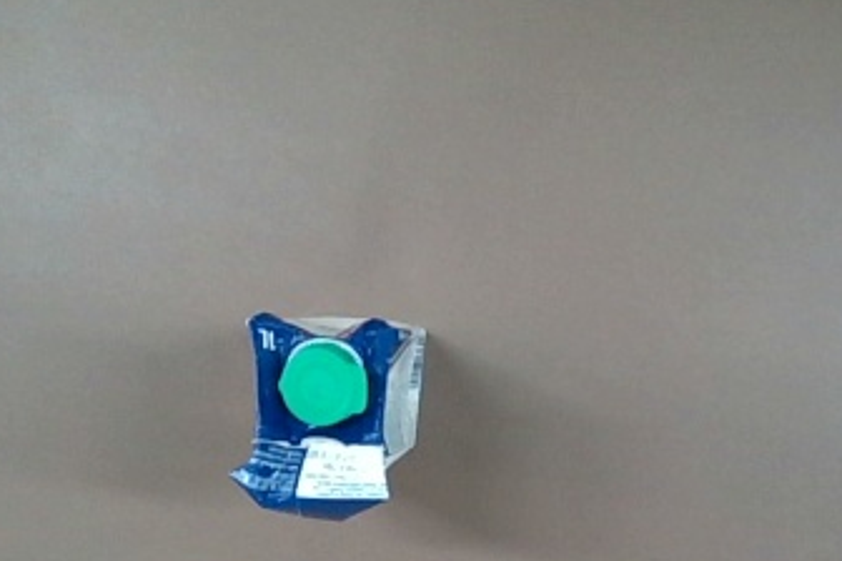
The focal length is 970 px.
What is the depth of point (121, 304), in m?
0.570
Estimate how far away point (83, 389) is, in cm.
57.5
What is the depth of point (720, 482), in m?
0.574
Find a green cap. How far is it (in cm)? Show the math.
Pixel: (324, 384)
Opposite edges: (279, 383), (367, 383)
Apparent size = 367 - 279 = 88 px
Actual size ≈ 3.5 cm
Depth = focal length × actual size / apparent size = 970 × 3.5 / 88 = 38.6 cm
